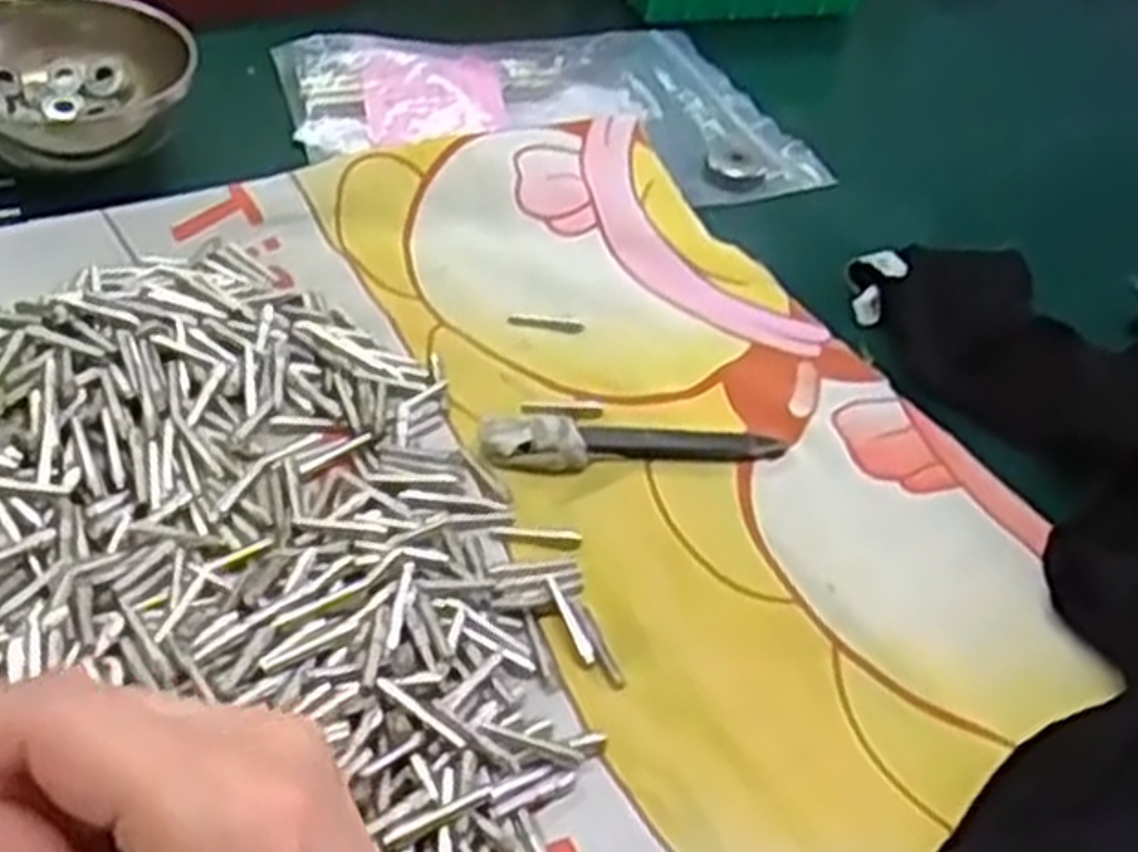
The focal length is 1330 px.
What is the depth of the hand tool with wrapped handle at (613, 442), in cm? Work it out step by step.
Edge pixels: (480, 431), (781, 456)
Actual size ≈ 10.4 cm
Size in pixels = √((781 − 480)² + (456 − 431)²) = 302 px
Depth = focal length × actual size ÷ size in pixels = 1330 × 10.4 ÷ 302 = 45.8 cm
